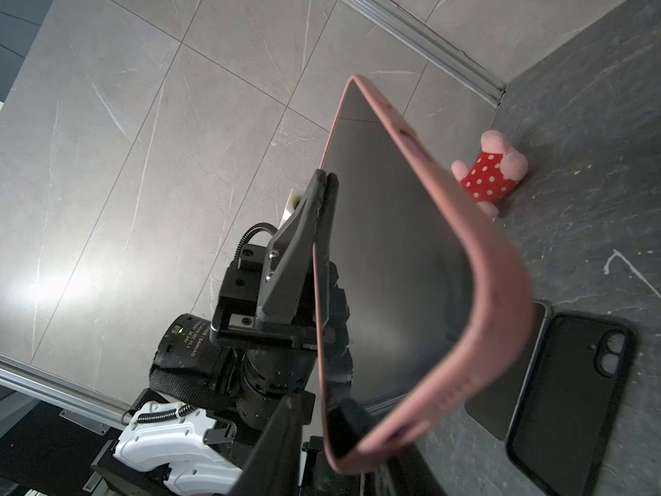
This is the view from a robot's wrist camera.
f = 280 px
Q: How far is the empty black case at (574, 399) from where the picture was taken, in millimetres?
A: 244
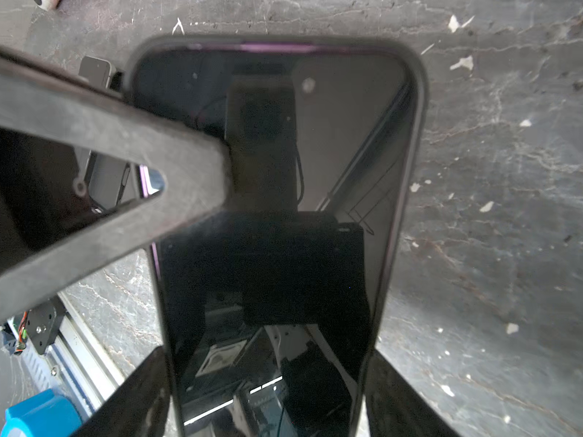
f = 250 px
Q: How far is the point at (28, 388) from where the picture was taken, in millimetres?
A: 305
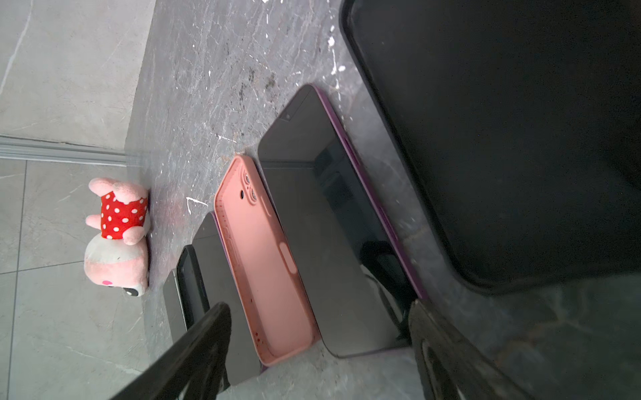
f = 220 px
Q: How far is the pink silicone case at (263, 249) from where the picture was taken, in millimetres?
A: 190
